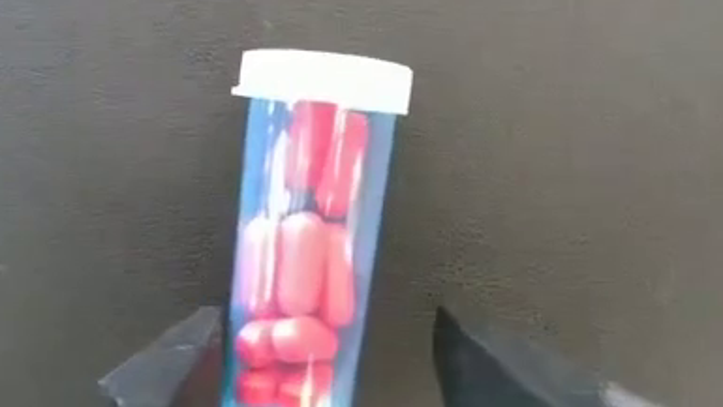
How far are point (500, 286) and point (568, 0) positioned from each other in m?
0.053

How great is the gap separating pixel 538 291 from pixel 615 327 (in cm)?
1.6

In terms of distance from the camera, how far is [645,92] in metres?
0.118

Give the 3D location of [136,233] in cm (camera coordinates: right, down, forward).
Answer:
(-4.4, 0.6, 11.5)

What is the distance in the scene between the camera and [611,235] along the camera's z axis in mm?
119

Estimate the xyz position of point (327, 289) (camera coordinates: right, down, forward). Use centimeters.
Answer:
(-0.6, 1.4, 9.8)

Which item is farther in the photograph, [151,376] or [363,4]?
[363,4]

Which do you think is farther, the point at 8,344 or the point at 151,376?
the point at 8,344

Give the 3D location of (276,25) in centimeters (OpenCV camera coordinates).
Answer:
(-1.6, -3.3, 11.4)

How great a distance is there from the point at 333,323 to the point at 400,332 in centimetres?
2.4

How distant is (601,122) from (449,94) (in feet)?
0.092

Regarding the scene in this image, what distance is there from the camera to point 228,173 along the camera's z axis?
115 millimetres

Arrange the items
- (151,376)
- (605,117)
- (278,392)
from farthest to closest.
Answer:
(605,117) > (278,392) > (151,376)

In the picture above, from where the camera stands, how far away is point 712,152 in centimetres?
11.9

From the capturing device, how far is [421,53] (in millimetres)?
115

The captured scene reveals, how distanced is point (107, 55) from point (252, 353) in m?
0.063

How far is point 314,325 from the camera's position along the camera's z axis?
9.8 cm

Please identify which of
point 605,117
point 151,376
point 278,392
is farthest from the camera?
point 605,117

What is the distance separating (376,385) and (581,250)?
46 millimetres

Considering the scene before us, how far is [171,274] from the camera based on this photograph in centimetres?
11.5

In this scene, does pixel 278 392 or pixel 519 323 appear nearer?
pixel 278 392

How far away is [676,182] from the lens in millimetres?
119

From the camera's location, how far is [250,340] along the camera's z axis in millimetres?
97
